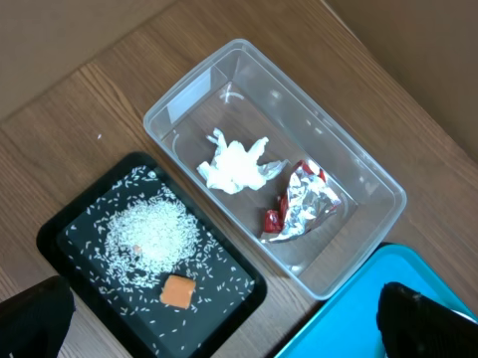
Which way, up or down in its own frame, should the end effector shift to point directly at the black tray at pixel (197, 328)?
The gripper should go down.

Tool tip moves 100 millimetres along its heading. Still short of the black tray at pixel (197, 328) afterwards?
Yep

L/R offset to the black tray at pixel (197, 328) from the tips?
Probably 3.9 centimetres to the left.

